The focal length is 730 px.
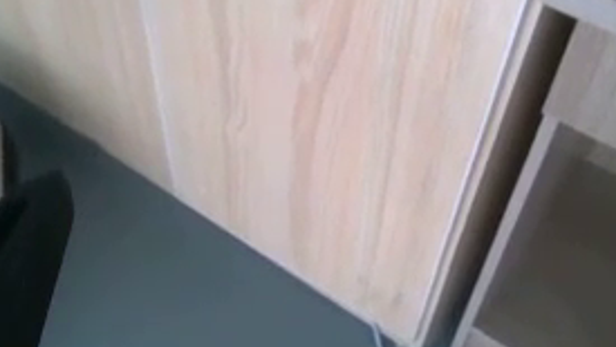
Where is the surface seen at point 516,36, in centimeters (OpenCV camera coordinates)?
(17.0, -11.0, 61.7)

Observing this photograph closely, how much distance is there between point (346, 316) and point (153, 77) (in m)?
0.468

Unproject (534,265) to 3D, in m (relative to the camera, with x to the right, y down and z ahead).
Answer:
(0.321, 0.132, 1.053)

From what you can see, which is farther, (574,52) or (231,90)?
(231,90)

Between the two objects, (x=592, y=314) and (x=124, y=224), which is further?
(x=124, y=224)

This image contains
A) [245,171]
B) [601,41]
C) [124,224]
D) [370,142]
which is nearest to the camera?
[601,41]

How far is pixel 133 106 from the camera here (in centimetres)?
102.9

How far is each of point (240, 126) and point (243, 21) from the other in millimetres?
157

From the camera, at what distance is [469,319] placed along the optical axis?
0.966 metres

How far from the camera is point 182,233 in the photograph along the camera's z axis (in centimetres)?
122.5

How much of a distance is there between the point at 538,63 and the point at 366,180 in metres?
0.245

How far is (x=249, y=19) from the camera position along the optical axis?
781 millimetres

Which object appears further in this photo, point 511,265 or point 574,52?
point 511,265

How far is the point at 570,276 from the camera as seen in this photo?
3.435 ft

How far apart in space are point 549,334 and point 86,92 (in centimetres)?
73.4

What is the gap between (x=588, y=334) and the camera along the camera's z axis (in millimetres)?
994

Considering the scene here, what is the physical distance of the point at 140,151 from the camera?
1.102m

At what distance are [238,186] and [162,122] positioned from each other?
0.136 meters

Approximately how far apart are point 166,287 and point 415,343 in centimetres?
39.9

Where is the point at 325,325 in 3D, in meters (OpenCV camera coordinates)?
(0.029, 0.235, 1.128)

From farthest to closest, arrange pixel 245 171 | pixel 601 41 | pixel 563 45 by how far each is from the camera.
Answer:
pixel 245 171 > pixel 563 45 > pixel 601 41

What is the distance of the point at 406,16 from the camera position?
66.4cm

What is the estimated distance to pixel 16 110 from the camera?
4.485 ft
